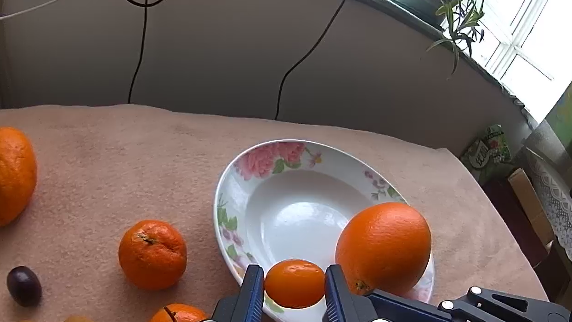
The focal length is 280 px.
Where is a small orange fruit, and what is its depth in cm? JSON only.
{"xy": [296, 284], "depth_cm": 11.8}
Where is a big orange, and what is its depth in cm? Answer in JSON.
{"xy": [382, 248], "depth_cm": 16.0}
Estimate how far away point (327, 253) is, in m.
0.214
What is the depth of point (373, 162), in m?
0.338
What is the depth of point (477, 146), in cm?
76.0
